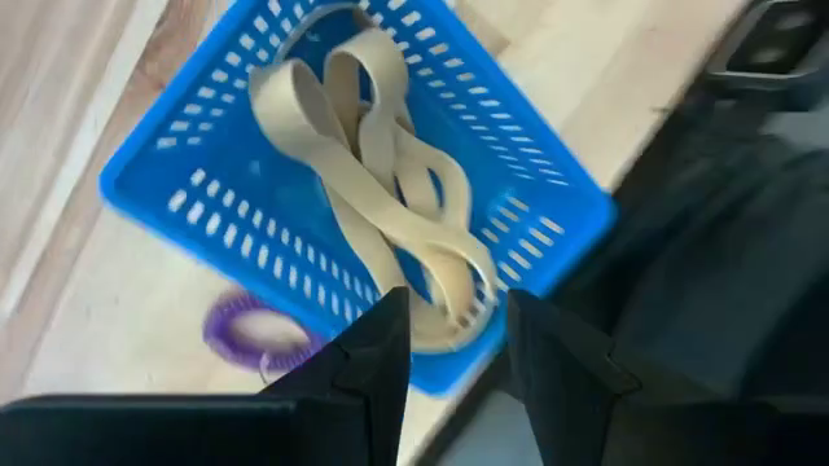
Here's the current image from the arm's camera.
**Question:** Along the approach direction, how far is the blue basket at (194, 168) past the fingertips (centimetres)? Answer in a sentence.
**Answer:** Counting only the direction the gripper points, the blue basket at (194, 168) is ahead of the jaw tips by 6.8 cm.

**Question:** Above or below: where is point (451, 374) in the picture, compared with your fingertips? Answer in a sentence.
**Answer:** Point (451, 374) appears below the fingertips in the picture.

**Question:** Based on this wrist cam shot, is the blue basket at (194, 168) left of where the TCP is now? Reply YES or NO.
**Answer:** YES

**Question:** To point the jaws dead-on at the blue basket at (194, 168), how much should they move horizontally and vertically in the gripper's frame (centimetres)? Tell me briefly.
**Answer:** Go 9.9 cm left and 2.4 cm up.

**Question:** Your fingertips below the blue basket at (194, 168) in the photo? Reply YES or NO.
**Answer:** YES.

